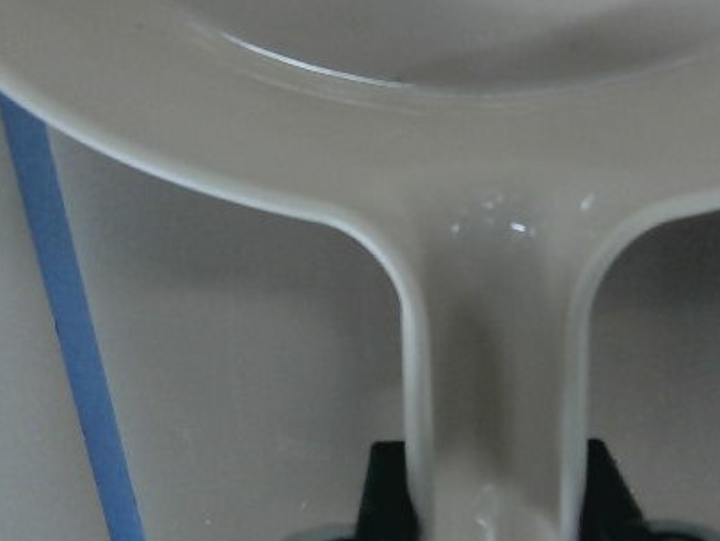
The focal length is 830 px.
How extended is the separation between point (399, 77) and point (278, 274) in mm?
58

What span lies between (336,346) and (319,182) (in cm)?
7.0

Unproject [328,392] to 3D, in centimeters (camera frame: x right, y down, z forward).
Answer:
(-0.8, 3.2, 21.8)

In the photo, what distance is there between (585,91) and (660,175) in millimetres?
40

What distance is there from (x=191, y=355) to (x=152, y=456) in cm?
3.4

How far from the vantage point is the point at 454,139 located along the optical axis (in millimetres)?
168

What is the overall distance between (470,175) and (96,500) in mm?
148

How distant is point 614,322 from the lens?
0.667ft

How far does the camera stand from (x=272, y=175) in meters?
0.15

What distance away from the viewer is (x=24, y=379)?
22.6 centimetres

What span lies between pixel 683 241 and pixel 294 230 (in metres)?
0.09

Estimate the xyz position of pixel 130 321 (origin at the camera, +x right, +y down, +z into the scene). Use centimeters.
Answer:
(-5.8, 1.3, 21.6)

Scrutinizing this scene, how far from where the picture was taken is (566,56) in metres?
0.18

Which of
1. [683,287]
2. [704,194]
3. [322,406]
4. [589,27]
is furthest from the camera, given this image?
[322,406]

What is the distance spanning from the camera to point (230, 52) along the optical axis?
185 millimetres

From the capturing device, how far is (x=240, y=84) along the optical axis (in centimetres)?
17.9

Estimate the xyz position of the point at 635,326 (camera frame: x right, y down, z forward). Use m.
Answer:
(0.069, 0.014, 0.203)

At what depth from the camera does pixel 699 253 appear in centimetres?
19.5

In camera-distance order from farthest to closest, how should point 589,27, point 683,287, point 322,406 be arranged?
1. point 322,406
2. point 683,287
3. point 589,27

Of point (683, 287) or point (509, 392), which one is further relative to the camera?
point (683, 287)

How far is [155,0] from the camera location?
0.18 m

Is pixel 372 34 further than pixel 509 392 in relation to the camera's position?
Yes

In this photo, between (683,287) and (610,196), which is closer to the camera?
(610,196)
